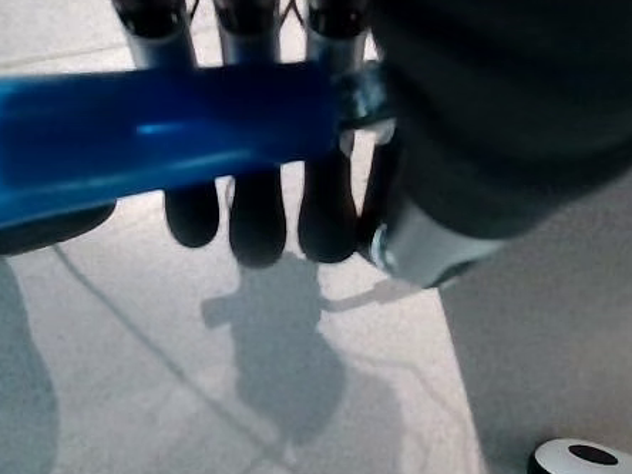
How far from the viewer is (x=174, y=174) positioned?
0.297 feet

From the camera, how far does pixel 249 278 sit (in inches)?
17.02

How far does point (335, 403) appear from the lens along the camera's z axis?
442mm

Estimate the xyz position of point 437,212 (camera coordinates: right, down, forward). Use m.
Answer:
(0.029, -0.006, 0.109)

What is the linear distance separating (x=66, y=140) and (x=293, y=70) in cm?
4.9

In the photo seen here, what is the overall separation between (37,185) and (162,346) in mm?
345

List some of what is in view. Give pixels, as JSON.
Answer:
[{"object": "blue cylindrical handle", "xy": [81, 147]}]

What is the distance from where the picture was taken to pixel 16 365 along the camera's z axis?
0.373m

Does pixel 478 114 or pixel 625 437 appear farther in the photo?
pixel 625 437

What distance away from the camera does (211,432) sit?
407 millimetres

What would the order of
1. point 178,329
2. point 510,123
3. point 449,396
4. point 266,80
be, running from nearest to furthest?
point 510,123
point 266,80
point 178,329
point 449,396

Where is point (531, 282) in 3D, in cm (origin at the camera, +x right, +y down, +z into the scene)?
(24.8, 5.3, 51.9)

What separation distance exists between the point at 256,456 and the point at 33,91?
1.337 ft

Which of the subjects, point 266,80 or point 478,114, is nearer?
point 478,114

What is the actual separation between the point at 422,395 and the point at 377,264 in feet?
1.253

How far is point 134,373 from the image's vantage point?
396mm

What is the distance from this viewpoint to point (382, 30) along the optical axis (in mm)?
71

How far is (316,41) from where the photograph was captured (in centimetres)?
13.4
